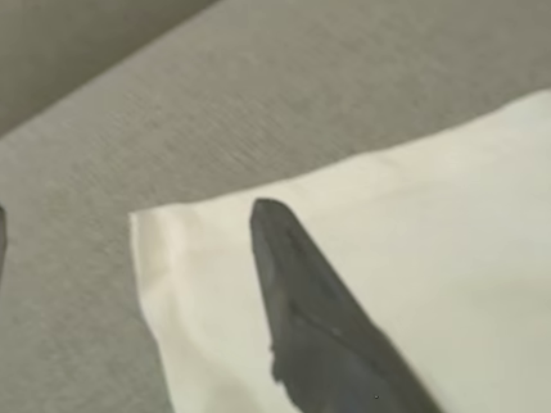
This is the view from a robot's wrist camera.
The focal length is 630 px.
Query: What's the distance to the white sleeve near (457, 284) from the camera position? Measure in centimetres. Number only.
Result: 17.9
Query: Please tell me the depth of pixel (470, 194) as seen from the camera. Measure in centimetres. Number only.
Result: 19.2
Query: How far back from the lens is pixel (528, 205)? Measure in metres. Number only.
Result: 0.191
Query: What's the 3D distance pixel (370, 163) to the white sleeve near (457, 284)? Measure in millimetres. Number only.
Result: 42
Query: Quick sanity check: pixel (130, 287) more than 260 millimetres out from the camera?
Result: Nope
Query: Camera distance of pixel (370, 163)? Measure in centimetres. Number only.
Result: 19.8
